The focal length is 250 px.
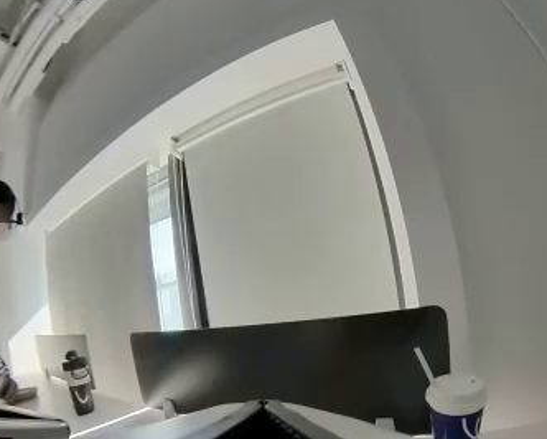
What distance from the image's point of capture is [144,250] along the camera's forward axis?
0.95 m

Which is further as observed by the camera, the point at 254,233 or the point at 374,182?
the point at 254,233

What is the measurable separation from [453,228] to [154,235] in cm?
99.8

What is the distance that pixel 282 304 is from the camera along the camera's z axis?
2.457 ft

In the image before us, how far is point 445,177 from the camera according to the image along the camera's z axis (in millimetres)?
462

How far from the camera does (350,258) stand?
705 millimetres

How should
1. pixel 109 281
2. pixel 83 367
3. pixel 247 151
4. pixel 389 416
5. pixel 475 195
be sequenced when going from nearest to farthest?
pixel 389 416, pixel 475 195, pixel 83 367, pixel 247 151, pixel 109 281

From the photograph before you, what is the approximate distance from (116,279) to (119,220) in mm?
276

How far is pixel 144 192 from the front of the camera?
101.5cm

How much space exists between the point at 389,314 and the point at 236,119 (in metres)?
0.84

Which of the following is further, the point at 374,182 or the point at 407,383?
the point at 374,182

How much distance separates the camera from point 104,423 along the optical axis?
0.47m

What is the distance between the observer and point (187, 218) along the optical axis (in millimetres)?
962

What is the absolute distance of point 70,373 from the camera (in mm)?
533

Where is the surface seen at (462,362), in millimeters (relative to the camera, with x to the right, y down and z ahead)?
(372, 254, 361)

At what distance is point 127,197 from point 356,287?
103.2cm

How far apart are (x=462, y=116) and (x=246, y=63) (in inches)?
24.50

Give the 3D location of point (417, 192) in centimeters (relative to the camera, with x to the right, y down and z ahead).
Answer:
(28.6, -6.3, 46.9)

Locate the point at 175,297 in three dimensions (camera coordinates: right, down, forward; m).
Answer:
(-0.395, 0.303, 0.916)

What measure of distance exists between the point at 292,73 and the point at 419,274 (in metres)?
0.76

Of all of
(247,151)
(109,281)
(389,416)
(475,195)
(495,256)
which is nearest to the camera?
(389,416)

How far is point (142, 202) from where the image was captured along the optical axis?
1.01 metres

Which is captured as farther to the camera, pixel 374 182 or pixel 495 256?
pixel 374 182
